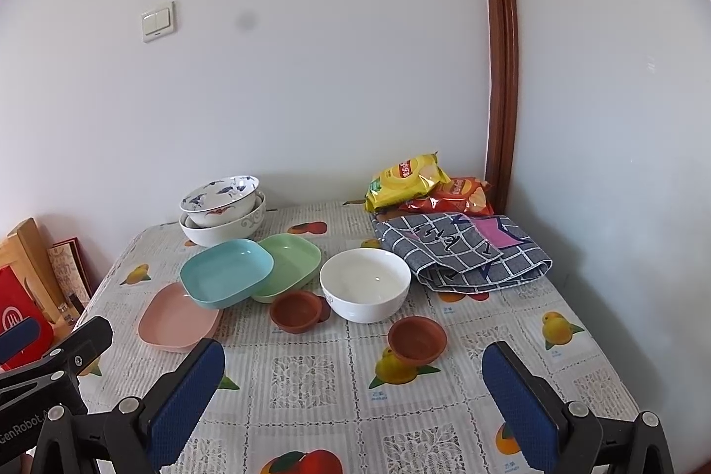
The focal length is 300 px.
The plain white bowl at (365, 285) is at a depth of 0.44 metres.
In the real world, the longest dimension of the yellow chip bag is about 0.17 metres.
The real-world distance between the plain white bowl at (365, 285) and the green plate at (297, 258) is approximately 0.14 metres.
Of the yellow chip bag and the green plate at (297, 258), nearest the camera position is the green plate.
